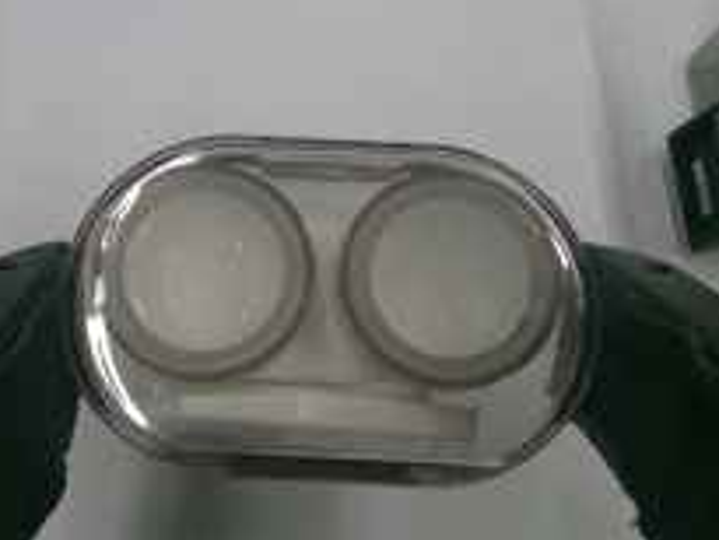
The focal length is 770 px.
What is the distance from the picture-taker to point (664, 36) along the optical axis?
191 mm

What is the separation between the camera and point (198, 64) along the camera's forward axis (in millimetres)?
164

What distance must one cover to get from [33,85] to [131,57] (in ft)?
0.07

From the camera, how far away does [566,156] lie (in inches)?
6.88

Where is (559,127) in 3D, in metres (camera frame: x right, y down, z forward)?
(0.044, -0.032, 0.177)

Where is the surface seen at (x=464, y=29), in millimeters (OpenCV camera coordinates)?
(24, -56, 181)

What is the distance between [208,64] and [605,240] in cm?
9.3

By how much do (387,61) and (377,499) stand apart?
9.5 centimetres

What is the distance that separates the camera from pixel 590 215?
17.1 centimetres

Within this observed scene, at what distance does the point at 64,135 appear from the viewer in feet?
0.50

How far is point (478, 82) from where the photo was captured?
176mm

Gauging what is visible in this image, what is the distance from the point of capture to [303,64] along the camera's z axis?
16.9 centimetres

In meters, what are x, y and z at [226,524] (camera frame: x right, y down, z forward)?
(-0.024, 0.045, 0.136)

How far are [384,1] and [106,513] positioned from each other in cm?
12.7

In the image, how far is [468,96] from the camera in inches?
6.88

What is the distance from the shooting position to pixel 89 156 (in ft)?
0.50

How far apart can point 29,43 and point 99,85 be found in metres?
0.02

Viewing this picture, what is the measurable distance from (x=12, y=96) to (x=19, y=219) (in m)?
0.03
